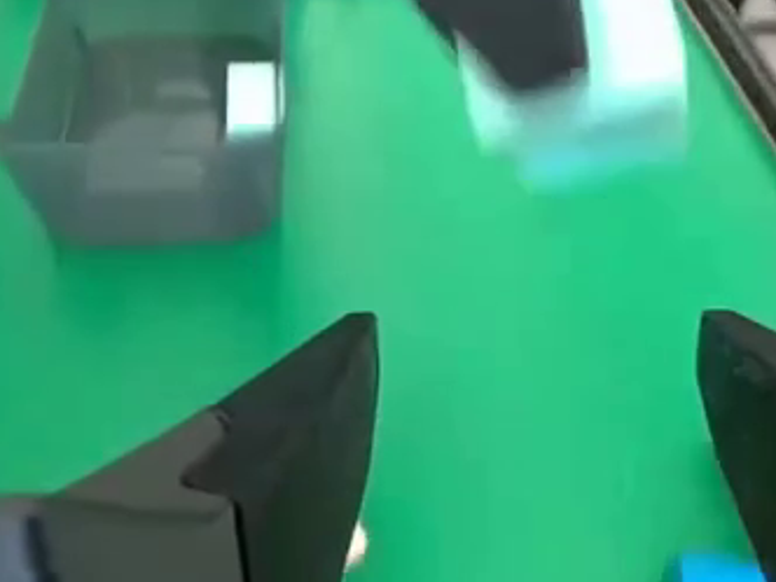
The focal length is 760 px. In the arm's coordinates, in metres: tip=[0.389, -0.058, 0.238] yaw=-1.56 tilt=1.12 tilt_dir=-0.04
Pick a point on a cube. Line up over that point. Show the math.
Cube: pixel (636, 22)
Spot straight below the gripper: below the picture
Error right in the picture ≈ 0.008 m
Error up in the picture ≈ 0.026 m
Picture right, in the arm's axes = (cos(yaw), sin(yaw)) = (cos(-1.56), sin(-1.56)) = (0.011, -1.000)
Picture up, in the arm's axes = (-sin(yaw), cos(yaw)) = (1.000, 0.011)
Move = error right × picture right + error up × picture up = 0.008 × (0.011, -1.000) + 0.026 × (1.000, 0.011) = (0.026, -0.008) m
Target = tip + move = (0.389, -0.058) + (0.026, -0.008) = (0.415, -0.066) m
Distance to move = √(0.026² + (-0.008)²) = 0.027 m
Lined up before moving (within 0.02 m)? 0.027 ≥ 0.02, so no
